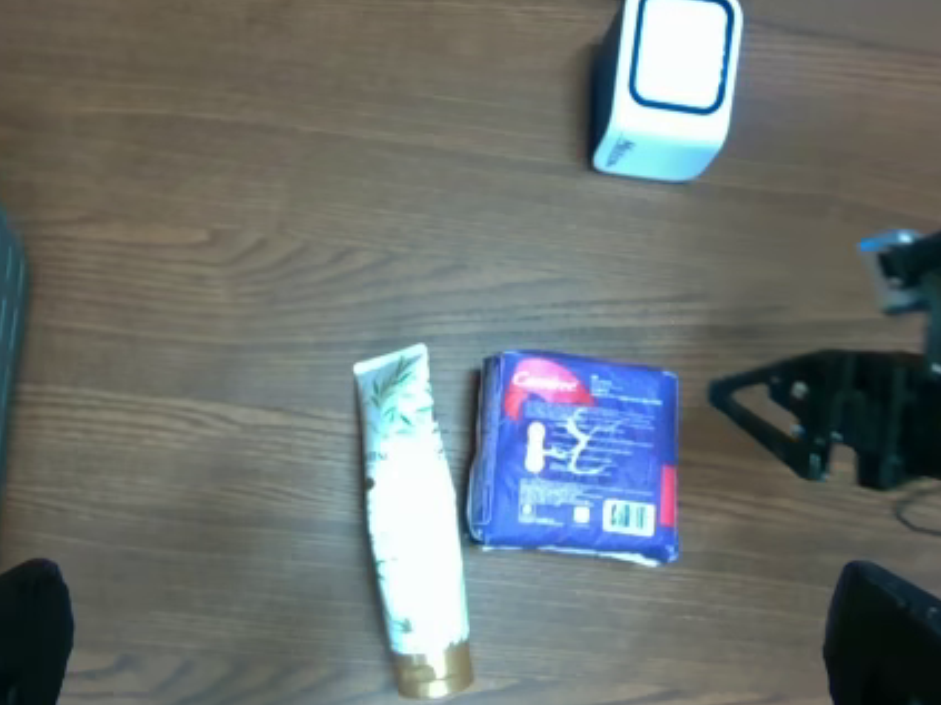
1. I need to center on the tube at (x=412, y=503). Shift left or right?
left
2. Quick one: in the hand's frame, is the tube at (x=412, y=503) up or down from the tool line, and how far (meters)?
0.207 down
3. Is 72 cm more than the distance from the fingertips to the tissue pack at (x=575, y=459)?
yep
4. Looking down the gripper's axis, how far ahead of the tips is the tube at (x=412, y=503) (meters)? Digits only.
0.282
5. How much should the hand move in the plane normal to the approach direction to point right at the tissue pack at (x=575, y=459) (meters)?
0.085 to the right, then 0.190 down
